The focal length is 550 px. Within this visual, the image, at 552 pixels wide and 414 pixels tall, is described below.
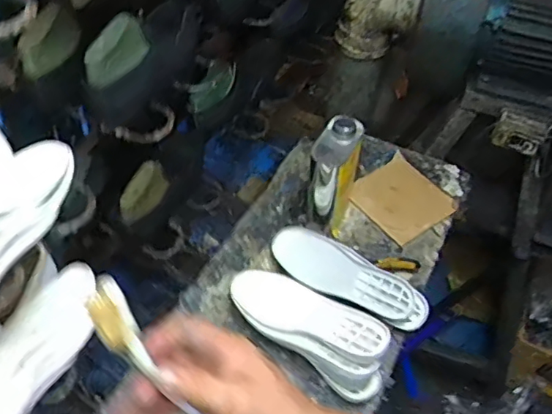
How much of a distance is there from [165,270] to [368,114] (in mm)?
619

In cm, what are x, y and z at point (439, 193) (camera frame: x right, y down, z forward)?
(30.2, -2.5, 102.1)

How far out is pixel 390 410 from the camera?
1.418 m

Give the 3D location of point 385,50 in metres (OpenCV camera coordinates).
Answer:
(0.226, -0.322, 1.141)

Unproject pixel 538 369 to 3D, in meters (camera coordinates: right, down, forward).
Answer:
(0.664, 0.412, 1.398)

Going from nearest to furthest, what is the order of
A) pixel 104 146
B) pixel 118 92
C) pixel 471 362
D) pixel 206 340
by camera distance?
pixel 206 340 < pixel 118 92 < pixel 104 146 < pixel 471 362

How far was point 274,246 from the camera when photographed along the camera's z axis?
0.913 m

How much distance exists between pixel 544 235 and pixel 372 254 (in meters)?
0.442

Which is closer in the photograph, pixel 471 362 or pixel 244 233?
pixel 244 233

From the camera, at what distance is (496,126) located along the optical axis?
3.249 ft

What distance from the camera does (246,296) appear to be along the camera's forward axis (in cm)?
84.0

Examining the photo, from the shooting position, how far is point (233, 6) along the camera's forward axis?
0.909 m

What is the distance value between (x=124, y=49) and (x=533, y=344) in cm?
123.1

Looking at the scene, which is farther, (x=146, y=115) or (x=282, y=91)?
(x=282, y=91)

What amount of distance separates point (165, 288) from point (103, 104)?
63.2 cm

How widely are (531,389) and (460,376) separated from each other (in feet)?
0.605

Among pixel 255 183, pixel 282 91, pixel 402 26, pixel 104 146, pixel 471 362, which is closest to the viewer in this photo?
pixel 104 146

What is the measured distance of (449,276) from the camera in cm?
166.9

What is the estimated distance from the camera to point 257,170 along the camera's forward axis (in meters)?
1.777

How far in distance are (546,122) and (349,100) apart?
0.446m

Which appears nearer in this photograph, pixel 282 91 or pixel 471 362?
pixel 471 362

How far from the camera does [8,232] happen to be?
23.06 inches

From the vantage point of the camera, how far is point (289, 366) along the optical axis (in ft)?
2.693
